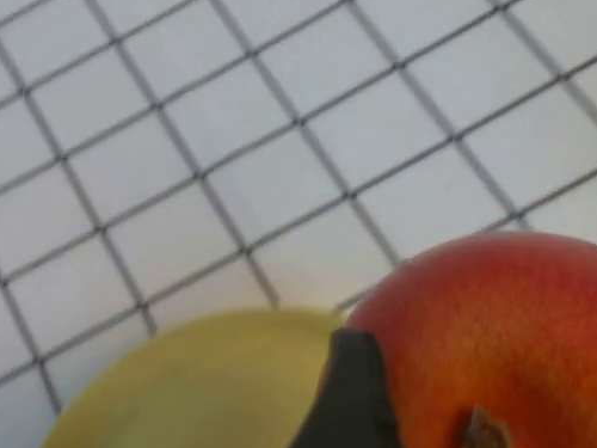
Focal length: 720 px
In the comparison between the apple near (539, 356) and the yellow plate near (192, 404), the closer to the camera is the apple.
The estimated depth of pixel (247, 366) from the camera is 27 cm.
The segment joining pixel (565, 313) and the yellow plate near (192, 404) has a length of 19 cm.
